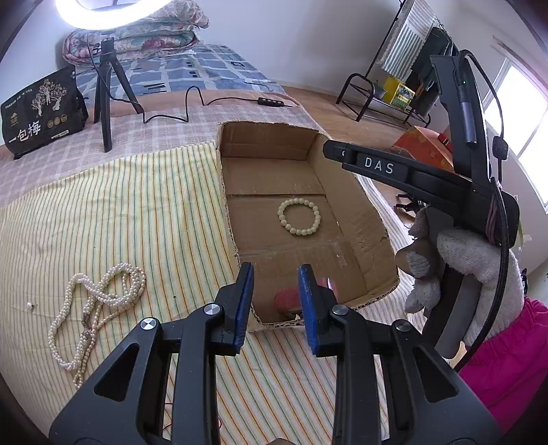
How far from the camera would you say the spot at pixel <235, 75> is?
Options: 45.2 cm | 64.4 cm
64.4 cm
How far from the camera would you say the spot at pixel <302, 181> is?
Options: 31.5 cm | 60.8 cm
31.5 cm
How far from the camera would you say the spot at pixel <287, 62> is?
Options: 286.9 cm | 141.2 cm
141.2 cm
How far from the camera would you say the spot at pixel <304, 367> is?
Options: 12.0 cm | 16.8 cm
16.8 cm
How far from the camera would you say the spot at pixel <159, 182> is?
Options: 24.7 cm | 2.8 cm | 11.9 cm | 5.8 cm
24.7 cm
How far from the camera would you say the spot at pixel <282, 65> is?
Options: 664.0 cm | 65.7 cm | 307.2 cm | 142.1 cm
142.1 cm
